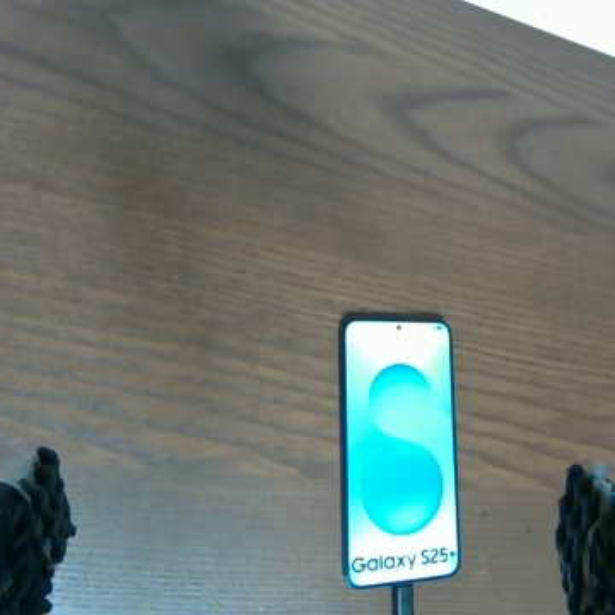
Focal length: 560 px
lateral delta fingertips to the phone at (400, 467)
Use m. Roughly is fine.

0.05 to the right

What's the along-axis gap between the gripper tips and the phone at (400, 467) in m? Roughly is fine. Just the number.

0.19

